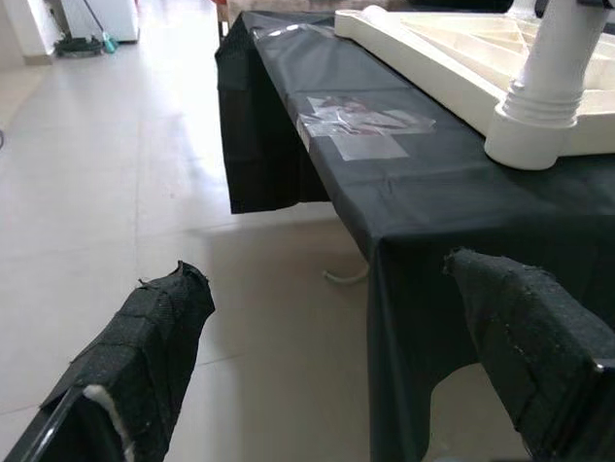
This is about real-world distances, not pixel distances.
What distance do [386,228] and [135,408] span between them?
0.187 metres

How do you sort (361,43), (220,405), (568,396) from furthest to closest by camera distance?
1. (220,405)
2. (361,43)
3. (568,396)

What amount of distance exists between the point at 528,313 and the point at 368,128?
0.306m

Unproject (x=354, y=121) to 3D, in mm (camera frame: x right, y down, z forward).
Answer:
(45, -104, 372)

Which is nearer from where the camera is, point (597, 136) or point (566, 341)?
point (566, 341)

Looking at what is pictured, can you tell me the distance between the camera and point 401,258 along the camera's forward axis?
0.752 ft

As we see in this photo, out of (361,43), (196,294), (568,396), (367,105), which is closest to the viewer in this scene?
(568,396)

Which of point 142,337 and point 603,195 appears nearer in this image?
point 142,337

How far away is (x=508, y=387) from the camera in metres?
0.078

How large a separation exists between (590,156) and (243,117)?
0.803m

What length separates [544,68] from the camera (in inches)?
10.69

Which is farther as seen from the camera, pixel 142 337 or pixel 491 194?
pixel 491 194

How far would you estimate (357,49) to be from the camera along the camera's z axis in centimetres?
61.7

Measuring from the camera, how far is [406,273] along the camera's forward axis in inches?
9.10

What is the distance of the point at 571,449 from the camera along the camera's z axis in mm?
64

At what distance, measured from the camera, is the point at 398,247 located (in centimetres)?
22.8

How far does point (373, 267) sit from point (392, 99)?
0.263 meters

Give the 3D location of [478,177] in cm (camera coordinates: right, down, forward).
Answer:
(12.7, -4.0, 28.9)

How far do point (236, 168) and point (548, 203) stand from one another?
0.909 meters

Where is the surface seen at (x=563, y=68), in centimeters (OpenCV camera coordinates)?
(17.6, -11.1, 26.6)

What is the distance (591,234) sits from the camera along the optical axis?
24.9 centimetres

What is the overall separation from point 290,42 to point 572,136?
475 mm

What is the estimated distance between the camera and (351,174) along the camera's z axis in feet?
0.939
